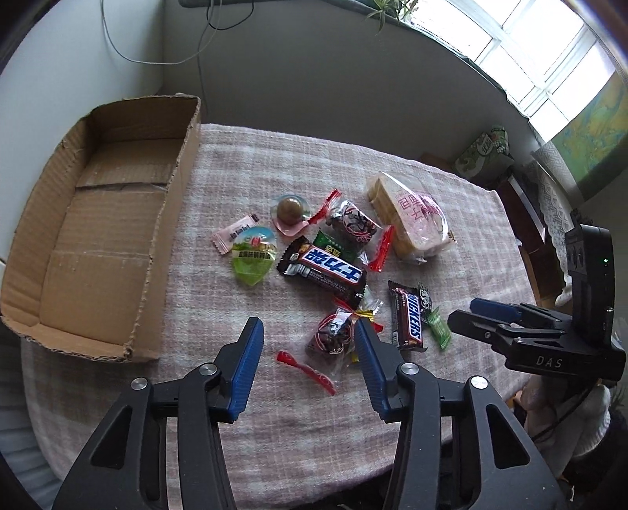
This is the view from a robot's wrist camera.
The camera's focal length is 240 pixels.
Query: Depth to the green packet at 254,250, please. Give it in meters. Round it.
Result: 0.20 meters
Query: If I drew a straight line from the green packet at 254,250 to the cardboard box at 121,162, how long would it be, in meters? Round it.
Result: 0.21 meters
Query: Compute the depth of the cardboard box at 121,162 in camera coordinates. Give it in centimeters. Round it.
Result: 20 centimeters
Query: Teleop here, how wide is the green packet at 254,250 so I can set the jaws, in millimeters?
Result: 39 millimeters
